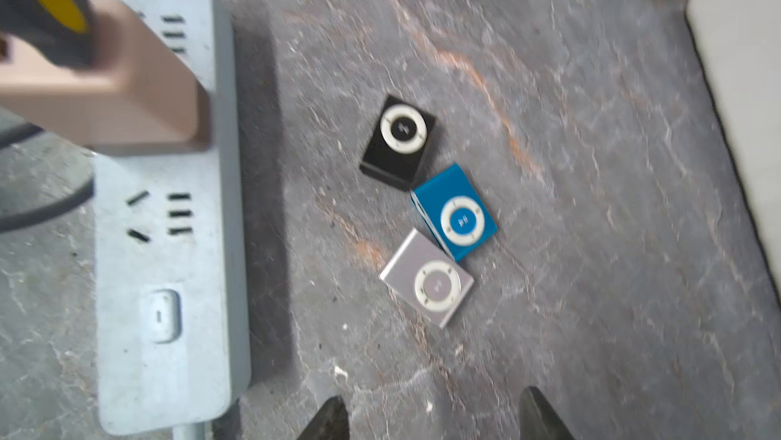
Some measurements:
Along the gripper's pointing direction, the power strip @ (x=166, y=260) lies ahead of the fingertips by 1.7 inches.
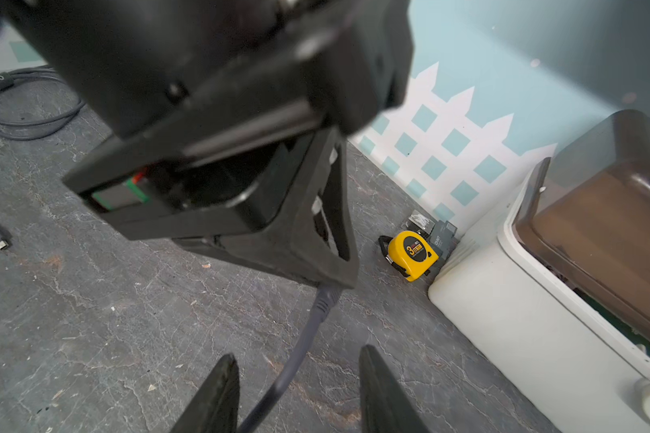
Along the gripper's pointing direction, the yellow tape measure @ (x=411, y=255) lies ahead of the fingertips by 9.1 inches.
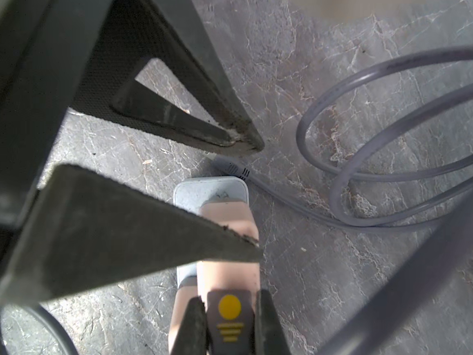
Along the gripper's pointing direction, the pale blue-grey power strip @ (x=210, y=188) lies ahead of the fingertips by 2.9 inches.
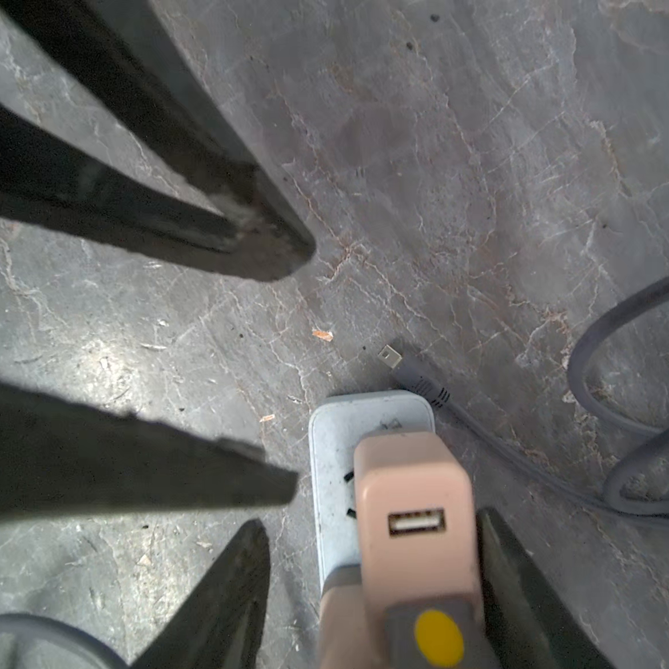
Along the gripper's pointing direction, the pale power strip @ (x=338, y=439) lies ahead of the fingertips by 1.4 inches.
